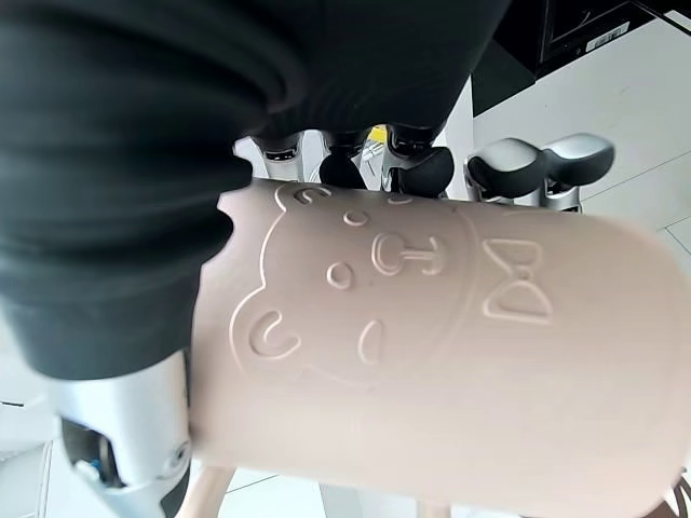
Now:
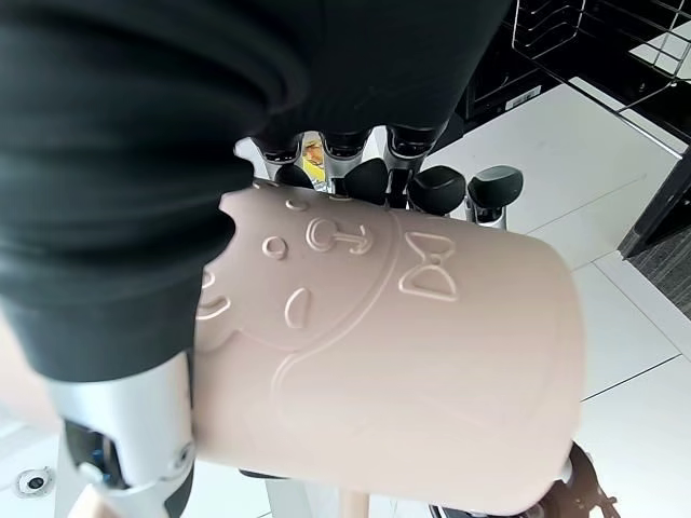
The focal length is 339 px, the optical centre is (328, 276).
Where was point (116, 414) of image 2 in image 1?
moved
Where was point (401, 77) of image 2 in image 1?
on the gripper
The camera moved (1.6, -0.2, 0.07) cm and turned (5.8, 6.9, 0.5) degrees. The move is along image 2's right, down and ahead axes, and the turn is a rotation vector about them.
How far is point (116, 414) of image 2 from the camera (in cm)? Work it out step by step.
In image 1: it moved, so can't triangulate
Estimated depth ≈ 7.5 cm
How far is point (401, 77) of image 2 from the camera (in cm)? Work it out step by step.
In image 1: it moves with the camera, so can't triangulate
Estimated depth ≈ 7.8 cm
